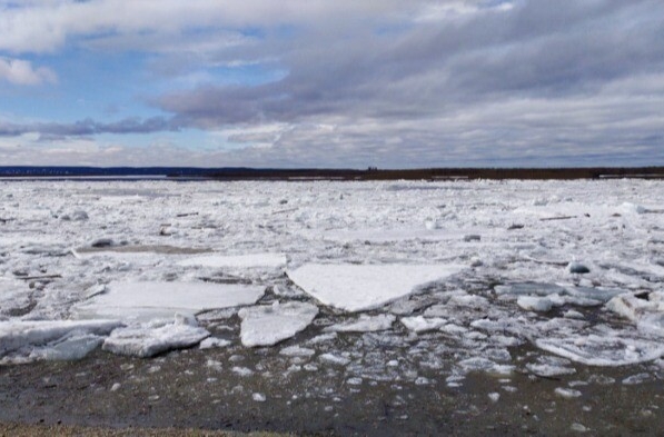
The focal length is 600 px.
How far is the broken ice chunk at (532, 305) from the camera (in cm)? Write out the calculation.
Edge pixels: (516, 301), (552, 305)
Actual size: about 26.6 cm
Size in the image = sqrt((552 - 516)^2 + (305 - 301)^2) = 36 px
Distance = focal length * actual size / size in the image = 600 * 26.6 / 36 = 443.3 cm
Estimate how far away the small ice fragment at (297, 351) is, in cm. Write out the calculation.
Edge pixels: (280, 350), (315, 351)
Actual size: about 20.3 cm
Size in the image = sqrt((315 - 280)^2 + (351 - 350)^2) = 35 px
Distance = focal length * actual size / size in the image = 600 * 20.3 / 35 = 348.0 cm
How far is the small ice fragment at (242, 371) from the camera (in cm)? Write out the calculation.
Edge pixels: (231, 370), (252, 372)
Actual size: about 11.6 cm
Size in the image = sqrt((252 - 231)^2 + (372 - 370)^2) = 21 px
Distance = focal length * actual size / size in the image = 600 * 11.6 / 21 = 331.4 cm
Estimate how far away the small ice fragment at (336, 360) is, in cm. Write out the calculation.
Edge pixels: (319, 355), (349, 363)
Actual size: about 17.2 cm
Size in the image = sqrt((349 - 319)^2 + (363 - 355)^2) = 31 px
Distance = focal length * actual size / size in the image = 600 * 17.2 / 31 = 332.9 cm
